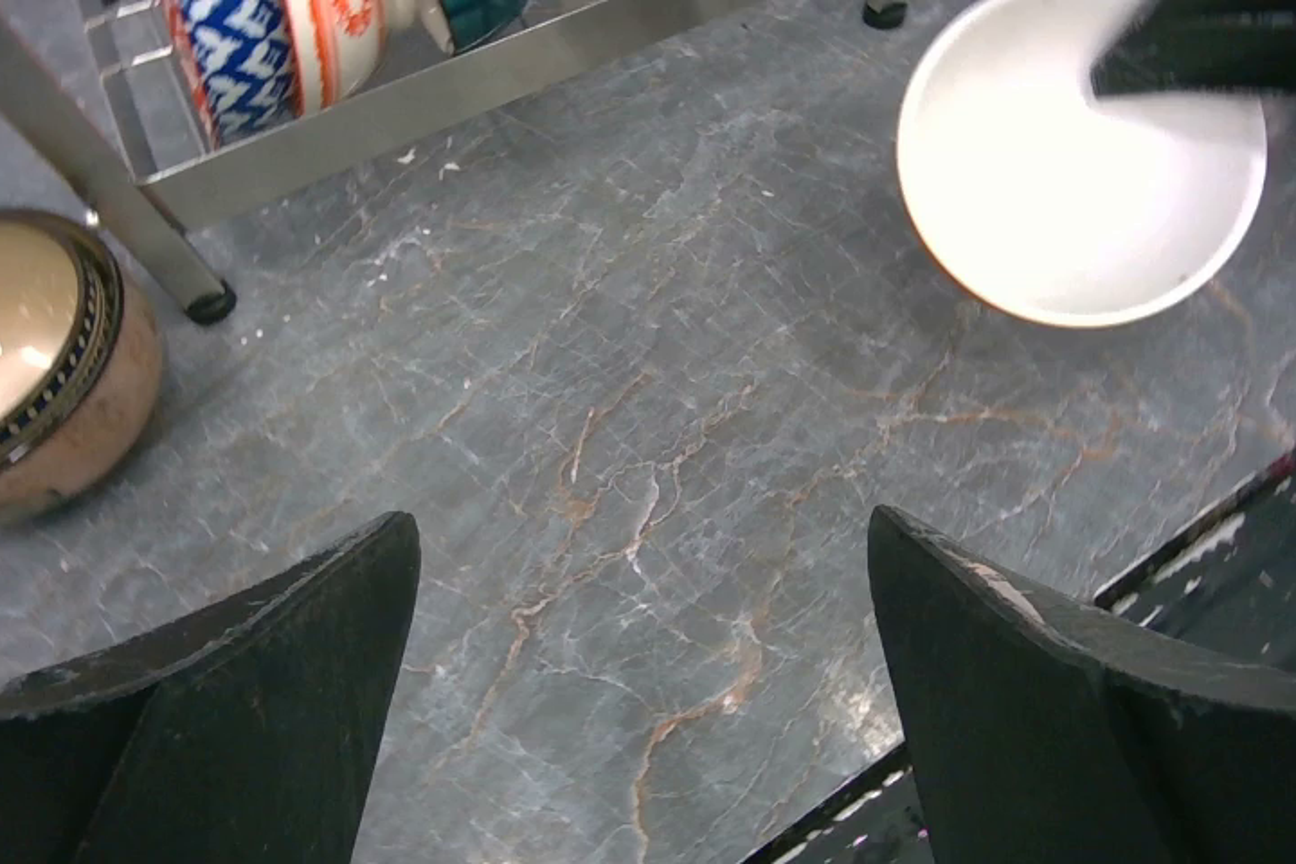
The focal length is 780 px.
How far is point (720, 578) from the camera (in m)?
0.293
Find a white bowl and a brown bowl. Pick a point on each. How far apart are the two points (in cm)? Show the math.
White bowl: at (1079, 197), depth ≈ 28.8 cm
Brown bowl: at (15, 323), depth ≈ 28.4 cm
Offset across the image ≈ 39.7 cm
Depth offset = 28.8 − 28.4 = 0.4 cm
Straight-line distance = √(offset across the image² + depth offset²) = √(39.7² + 0.4²) = 39.7 cm
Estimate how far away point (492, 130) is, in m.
0.402
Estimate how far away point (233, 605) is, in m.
0.098
